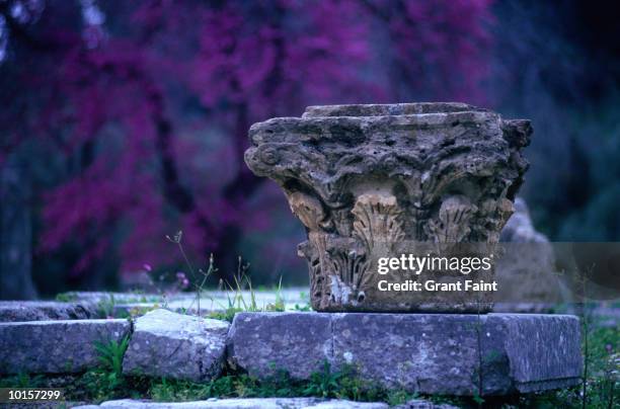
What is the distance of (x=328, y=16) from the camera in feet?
37.2

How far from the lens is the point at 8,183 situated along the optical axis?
489 inches

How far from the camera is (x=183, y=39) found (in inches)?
473

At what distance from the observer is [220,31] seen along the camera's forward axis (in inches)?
438

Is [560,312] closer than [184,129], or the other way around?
[560,312]

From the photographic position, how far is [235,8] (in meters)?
11.4

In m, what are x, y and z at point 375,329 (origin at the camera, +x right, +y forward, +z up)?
(0.31, 4.09, -0.60)

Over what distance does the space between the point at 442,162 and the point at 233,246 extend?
23.4 ft

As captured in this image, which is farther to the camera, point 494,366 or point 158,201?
point 158,201

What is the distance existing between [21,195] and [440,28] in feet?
21.1

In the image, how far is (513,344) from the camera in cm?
403

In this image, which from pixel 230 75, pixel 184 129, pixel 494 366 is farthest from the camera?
pixel 184 129

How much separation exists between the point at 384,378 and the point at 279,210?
29.3 ft

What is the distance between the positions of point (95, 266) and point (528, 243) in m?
7.64

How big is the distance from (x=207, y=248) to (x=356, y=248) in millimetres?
6729

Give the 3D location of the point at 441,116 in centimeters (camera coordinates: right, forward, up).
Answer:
(66, 430, 44)

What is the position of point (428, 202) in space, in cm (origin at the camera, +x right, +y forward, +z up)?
(59, 430, 1)

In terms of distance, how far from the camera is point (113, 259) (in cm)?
1541

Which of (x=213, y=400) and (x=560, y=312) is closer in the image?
(x=213, y=400)

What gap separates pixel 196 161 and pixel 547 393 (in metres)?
11.0

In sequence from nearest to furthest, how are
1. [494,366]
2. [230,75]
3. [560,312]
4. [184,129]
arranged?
1. [494,366]
2. [560,312]
3. [230,75]
4. [184,129]

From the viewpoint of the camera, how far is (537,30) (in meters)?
15.4

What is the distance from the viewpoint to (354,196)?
4410 mm
